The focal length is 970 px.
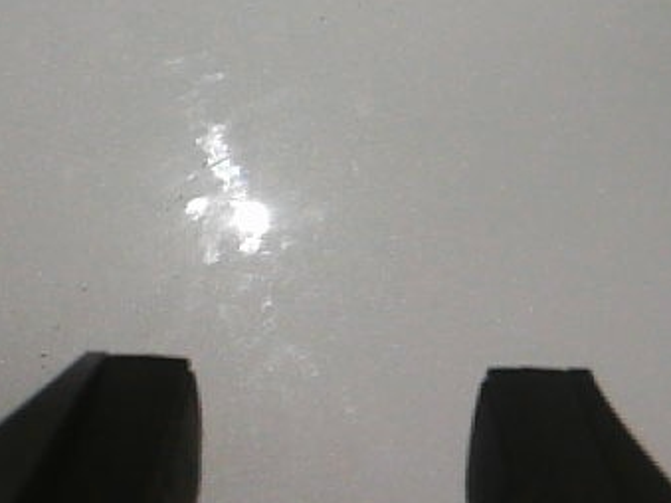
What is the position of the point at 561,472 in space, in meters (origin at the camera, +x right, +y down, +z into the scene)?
(0.022, 0.021, 0.095)

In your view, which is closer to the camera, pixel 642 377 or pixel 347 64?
pixel 642 377

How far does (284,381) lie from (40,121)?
0.159 metres

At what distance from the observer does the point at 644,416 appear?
35.1cm

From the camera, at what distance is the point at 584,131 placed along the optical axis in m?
0.406

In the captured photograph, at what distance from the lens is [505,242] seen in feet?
1.258

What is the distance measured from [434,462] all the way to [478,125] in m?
0.145

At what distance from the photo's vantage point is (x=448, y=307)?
371mm

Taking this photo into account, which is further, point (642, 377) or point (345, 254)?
point (345, 254)

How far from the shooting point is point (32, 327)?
0.373 metres

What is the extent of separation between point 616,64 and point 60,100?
0.243 m

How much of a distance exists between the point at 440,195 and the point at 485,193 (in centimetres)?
1.9

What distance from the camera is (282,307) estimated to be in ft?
1.225

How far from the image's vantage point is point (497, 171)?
15.69 inches

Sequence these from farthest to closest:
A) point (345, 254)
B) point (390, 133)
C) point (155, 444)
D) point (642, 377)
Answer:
point (390, 133) → point (345, 254) → point (642, 377) → point (155, 444)

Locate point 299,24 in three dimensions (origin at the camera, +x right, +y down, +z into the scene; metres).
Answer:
(-0.016, -0.103, 0.437)

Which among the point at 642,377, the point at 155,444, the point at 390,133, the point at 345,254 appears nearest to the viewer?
the point at 155,444

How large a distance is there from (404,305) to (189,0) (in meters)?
0.181

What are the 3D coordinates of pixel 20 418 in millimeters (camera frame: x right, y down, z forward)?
(-32, 17, 100)

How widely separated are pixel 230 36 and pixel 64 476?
361mm

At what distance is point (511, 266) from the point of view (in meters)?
0.378

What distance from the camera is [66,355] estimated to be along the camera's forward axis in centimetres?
36.7

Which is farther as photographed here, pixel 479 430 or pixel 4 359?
pixel 4 359
